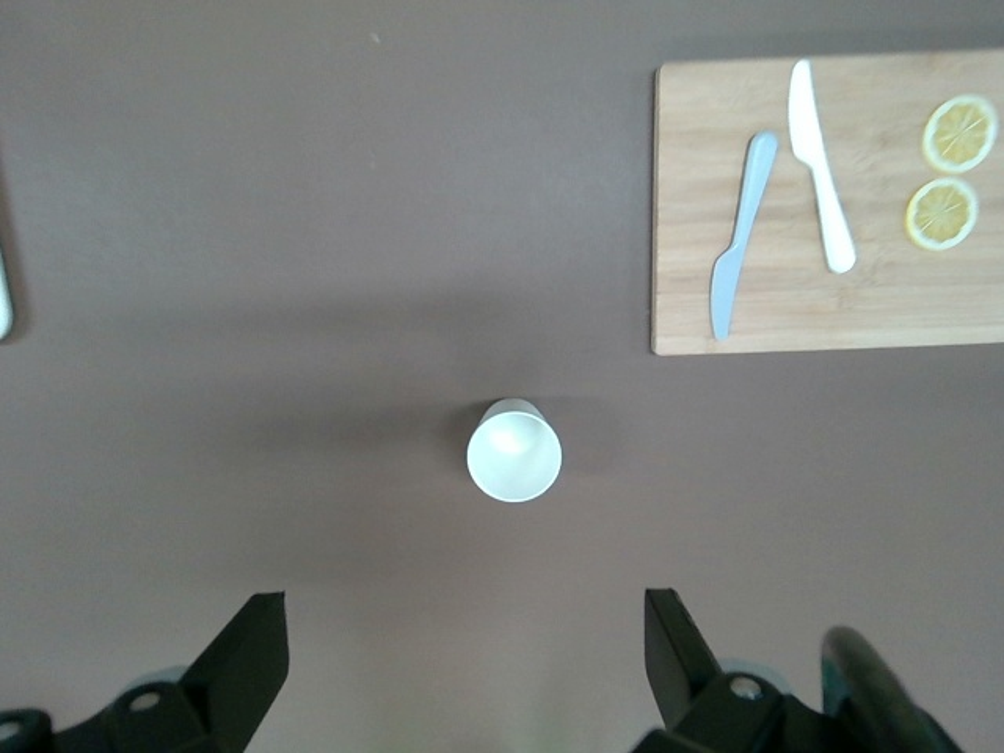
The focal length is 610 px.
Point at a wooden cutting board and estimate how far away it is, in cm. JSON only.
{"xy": [879, 300], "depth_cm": 53.4}
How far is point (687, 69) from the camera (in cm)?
49.3
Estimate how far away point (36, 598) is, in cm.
60.5
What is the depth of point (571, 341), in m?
0.55
